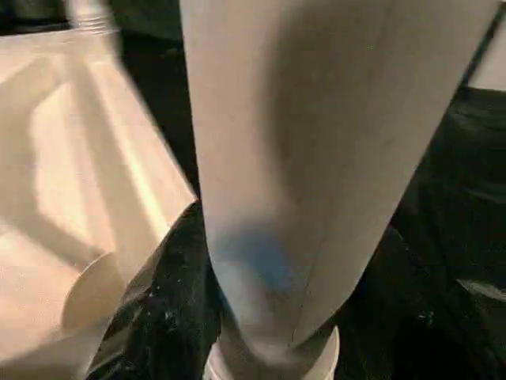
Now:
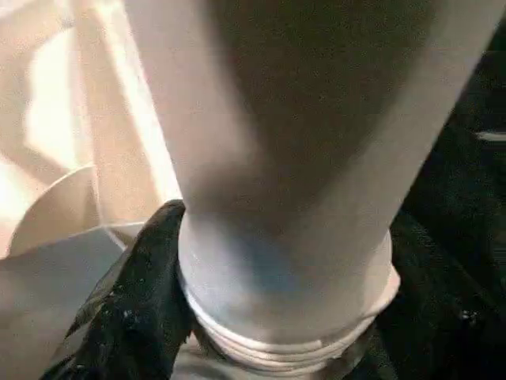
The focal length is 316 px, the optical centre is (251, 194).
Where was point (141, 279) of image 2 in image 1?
on the gripper
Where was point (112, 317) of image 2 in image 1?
on the gripper
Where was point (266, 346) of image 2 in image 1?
out of view
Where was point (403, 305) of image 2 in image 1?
on the gripper
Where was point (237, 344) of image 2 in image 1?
out of view
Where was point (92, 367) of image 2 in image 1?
on the gripper
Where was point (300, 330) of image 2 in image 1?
out of view
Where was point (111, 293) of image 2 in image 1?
on the gripper
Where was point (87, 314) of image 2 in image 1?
on the gripper
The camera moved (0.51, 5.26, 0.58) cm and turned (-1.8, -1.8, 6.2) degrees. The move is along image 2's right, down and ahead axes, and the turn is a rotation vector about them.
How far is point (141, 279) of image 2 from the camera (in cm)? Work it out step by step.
In image 1: it moves with the camera, so can't triangulate
Estimated depth ≈ 6.7 cm
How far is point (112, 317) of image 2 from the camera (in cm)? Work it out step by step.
In image 1: it moves with the camera, so can't triangulate
Estimated depth ≈ 5.9 cm
